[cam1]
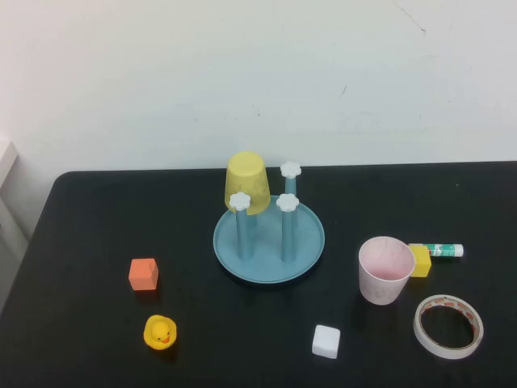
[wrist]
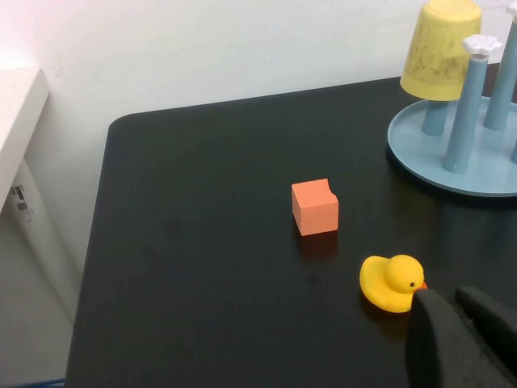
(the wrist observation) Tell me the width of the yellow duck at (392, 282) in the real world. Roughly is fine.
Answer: 50 mm.
